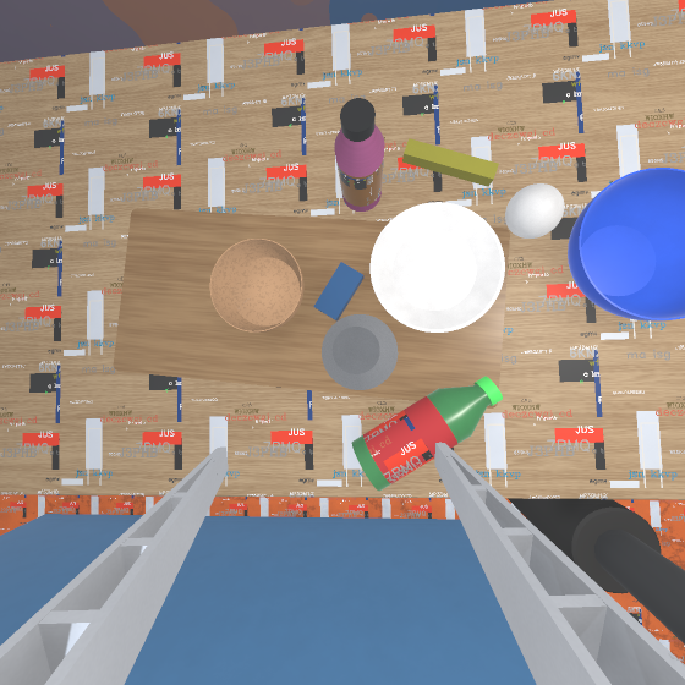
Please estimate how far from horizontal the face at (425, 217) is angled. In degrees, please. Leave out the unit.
30
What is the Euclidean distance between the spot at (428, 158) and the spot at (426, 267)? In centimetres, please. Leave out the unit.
12.7
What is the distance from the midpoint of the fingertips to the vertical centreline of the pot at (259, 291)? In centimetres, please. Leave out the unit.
16.6
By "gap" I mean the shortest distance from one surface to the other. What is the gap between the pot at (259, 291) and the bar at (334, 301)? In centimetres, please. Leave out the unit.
1.5
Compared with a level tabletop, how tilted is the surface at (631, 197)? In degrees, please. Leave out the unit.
56
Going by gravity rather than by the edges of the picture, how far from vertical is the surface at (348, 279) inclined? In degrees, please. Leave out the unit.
90
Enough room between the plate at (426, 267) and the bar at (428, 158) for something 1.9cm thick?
Yes
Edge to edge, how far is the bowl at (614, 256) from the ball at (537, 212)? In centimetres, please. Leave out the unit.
1.4
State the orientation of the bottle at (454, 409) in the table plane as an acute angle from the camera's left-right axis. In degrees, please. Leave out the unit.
32
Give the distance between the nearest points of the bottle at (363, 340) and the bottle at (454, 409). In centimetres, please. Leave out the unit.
4.6
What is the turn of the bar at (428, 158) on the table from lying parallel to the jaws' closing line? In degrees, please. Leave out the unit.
20
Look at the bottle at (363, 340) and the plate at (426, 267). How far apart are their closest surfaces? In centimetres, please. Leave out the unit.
2.5
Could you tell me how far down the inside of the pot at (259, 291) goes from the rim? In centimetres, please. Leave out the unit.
3.8
